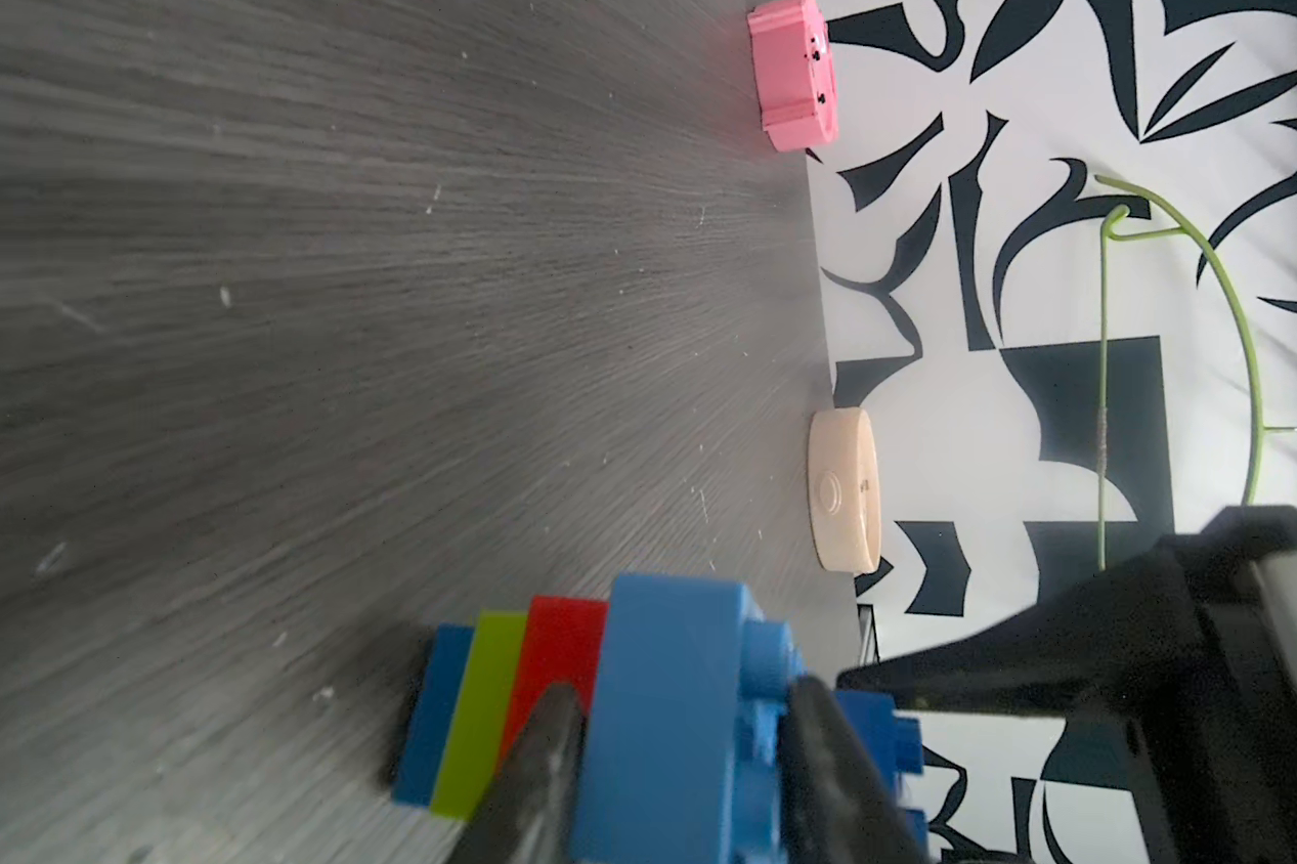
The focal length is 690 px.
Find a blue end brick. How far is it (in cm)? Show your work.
Position in the image: (696, 664)
Edge pixels: (591, 717), (775, 740)
Span in pixels = √((775 - 591)² + (740 - 717)²) = 185 px
Physical span ≈ 2.4 cm
Distance from the camera = focal length · physical span / span in pixels = 690 · 2.4 / 185 = 9.0 cm
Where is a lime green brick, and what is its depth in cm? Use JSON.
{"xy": [478, 736], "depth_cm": 13.5}
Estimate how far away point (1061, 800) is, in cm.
69.9
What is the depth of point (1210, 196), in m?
0.60
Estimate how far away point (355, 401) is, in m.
0.14
